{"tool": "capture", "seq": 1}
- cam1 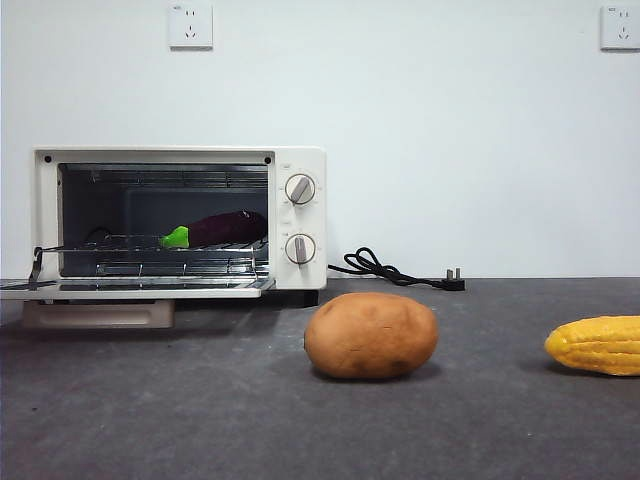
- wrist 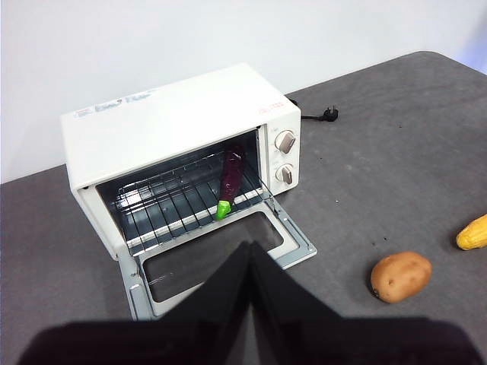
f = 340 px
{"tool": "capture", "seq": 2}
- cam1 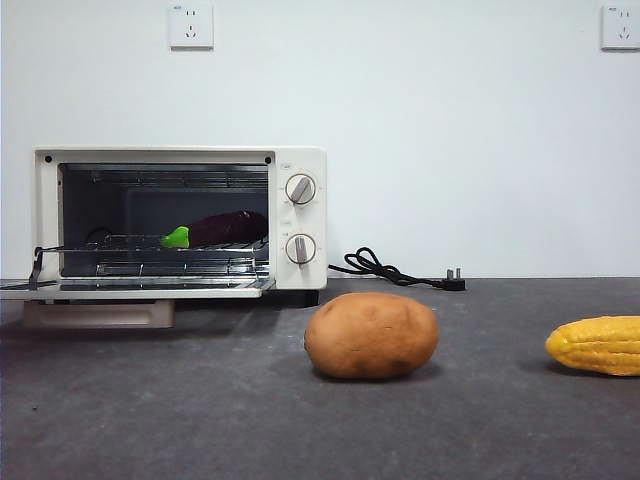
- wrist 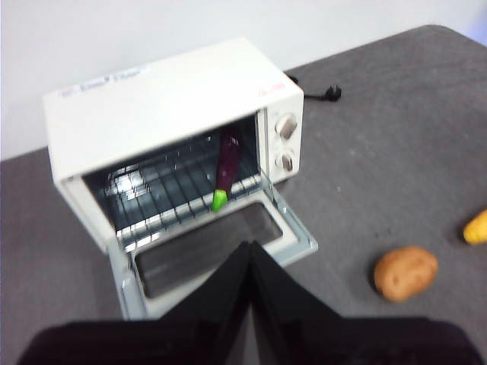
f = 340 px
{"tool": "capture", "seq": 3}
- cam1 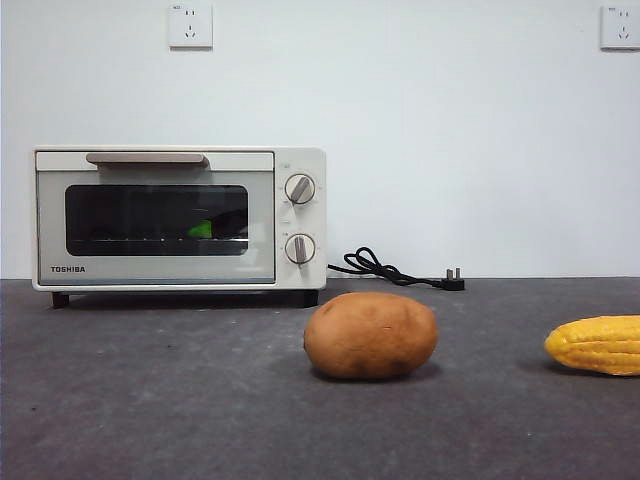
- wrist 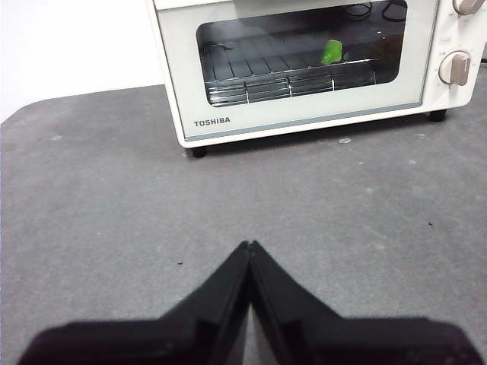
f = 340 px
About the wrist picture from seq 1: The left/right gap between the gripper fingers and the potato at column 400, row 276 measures 21.4 centimetres to the right.
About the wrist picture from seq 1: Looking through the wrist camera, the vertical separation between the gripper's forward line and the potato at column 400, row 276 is 22.7 centimetres down.
